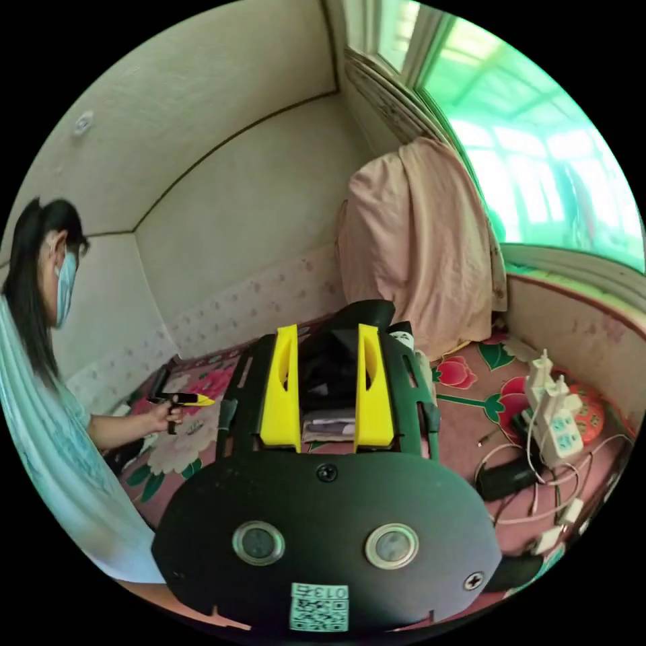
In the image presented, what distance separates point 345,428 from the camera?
0.467m

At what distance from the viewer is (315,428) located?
500 millimetres
